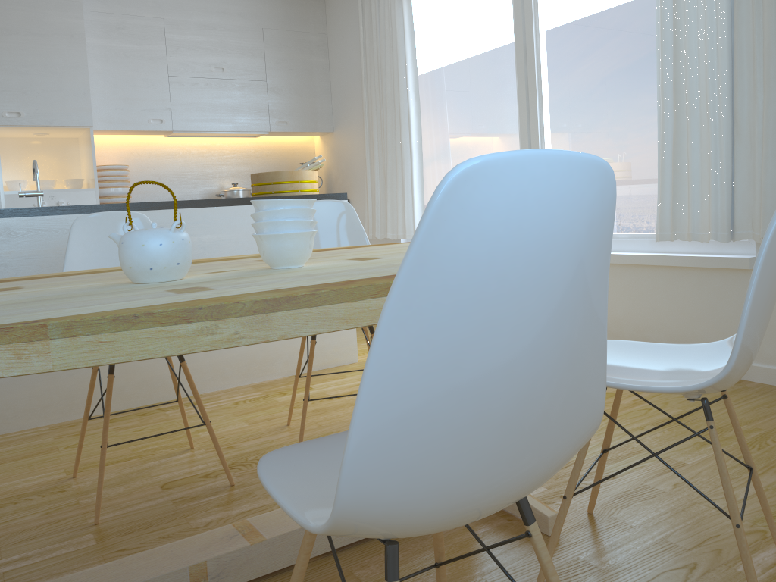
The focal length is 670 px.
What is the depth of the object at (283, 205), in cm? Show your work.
Edge pixels: (251, 202), (315, 202)
Actual size: about 15.0 cm
Size in the image = 315 - 251 = 64 px
Distance from the camera = focal length * actual size / size in the image = 670 * 15.0 / 64 = 157.0 cm
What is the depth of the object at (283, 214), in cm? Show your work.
Edge pixels: (251, 216), (315, 213)
Actual size: about 14.8 cm
Size in the image = sqrt((315 - 251)^2 + (216 - 213)^2) = 64 px
Distance from the camera = focal length * actual size / size in the image = 670 * 14.8 / 64 = 154.9 cm
